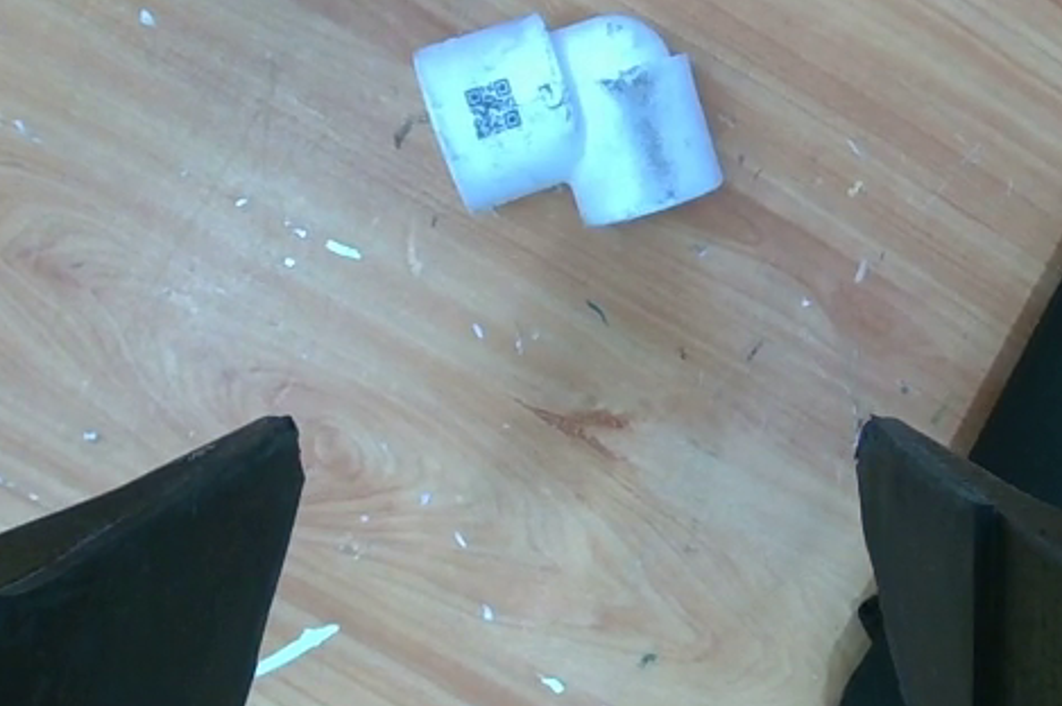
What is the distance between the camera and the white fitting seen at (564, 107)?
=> 0.201 metres, roughly.
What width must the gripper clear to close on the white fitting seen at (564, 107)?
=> About 0.055 metres.
